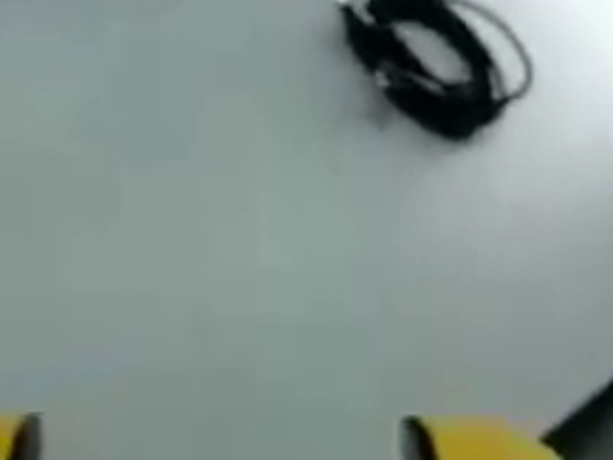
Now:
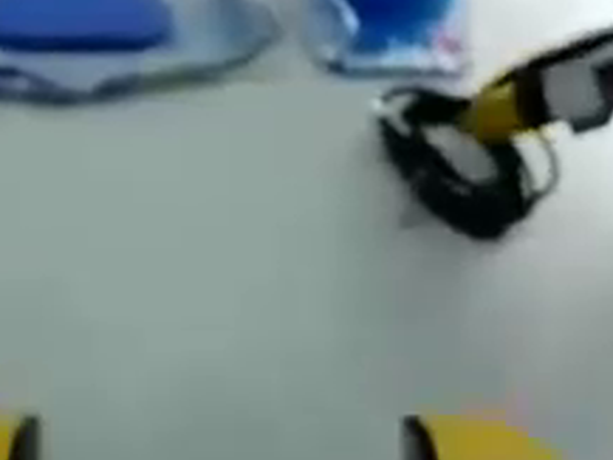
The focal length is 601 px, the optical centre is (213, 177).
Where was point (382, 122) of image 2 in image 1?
[345, 11]
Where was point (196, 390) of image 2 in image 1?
[141, 293]
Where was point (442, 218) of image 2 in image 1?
[410, 116]
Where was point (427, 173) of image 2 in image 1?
[393, 67]
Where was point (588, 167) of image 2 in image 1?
[564, 72]
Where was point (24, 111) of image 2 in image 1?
out of view
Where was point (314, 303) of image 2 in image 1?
[273, 198]
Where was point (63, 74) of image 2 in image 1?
out of view
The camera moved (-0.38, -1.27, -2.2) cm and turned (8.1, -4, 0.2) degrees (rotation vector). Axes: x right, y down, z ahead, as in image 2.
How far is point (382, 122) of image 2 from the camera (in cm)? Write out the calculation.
In image 1: (345, 11)
Lens distortion: too large to triangulate
Depth by eye: about 32.0 cm
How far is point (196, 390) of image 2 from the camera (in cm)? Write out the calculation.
In image 1: (141, 293)
Lens distortion: too large to triangulate
Depth by eye: about 20.2 cm
